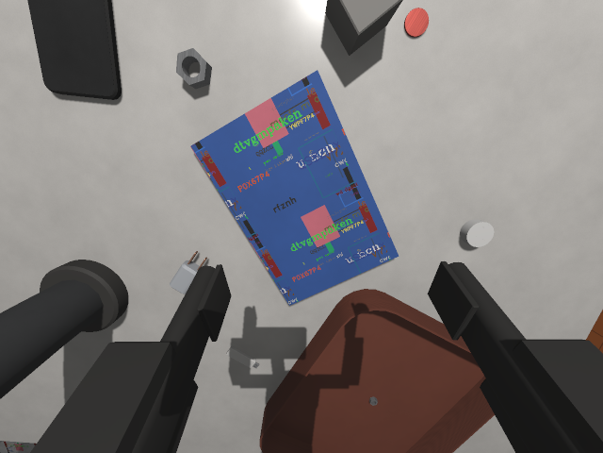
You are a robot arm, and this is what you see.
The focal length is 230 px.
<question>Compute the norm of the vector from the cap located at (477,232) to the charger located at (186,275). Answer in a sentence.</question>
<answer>They're about 326 mm apart.</answer>
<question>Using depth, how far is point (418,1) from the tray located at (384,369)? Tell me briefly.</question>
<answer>About 411 mm.</answer>
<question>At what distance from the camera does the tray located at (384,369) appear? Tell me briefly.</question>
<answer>Looks like 318 mm.</answer>
